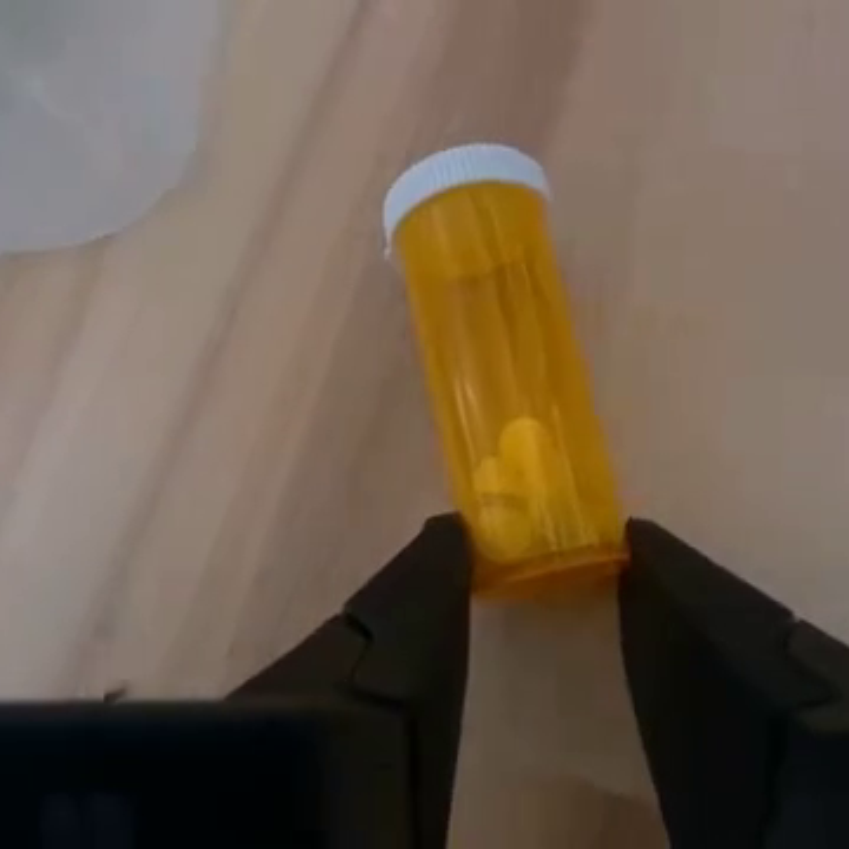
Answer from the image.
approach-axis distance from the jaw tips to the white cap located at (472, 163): 23mm
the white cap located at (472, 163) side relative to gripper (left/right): left
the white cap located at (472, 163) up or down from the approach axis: up
